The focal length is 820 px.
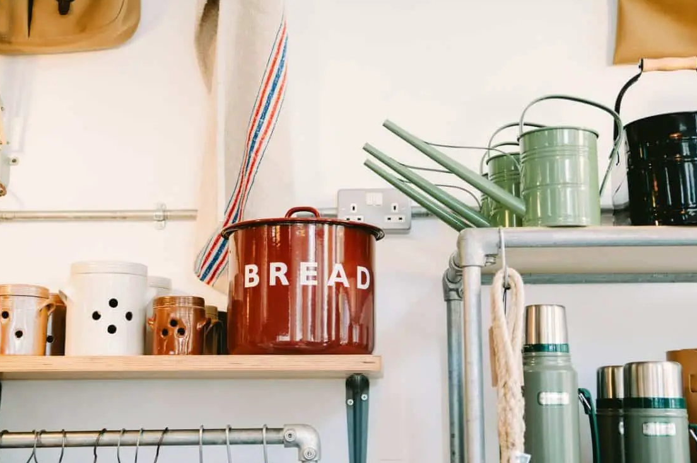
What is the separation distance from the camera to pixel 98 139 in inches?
60.9

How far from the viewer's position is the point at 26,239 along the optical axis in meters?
1.51

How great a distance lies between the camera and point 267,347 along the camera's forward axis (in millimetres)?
1105

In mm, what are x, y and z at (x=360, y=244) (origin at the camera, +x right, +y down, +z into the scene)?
(17, 18, 1159)

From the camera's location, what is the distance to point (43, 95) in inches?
61.7

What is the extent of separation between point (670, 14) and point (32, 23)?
118 cm

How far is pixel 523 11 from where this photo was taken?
155 centimetres

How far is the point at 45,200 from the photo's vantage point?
4.99 ft

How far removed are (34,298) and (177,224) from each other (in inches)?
13.5

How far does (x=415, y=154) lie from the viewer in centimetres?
150

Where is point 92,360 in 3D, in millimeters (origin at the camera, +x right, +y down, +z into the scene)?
(-355, 179, 1141)

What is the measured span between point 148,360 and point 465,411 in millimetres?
442

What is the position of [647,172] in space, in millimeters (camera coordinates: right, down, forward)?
(402, -80, 1110)

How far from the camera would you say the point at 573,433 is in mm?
1042

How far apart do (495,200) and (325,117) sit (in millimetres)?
533

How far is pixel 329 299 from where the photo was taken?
3.65ft

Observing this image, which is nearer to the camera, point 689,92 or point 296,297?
point 296,297

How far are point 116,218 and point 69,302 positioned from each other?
1.03 feet

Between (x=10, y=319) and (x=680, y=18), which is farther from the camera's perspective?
(x=680, y=18)

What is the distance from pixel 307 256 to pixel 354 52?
1.89ft

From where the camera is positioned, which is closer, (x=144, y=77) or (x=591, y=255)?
(x=591, y=255)
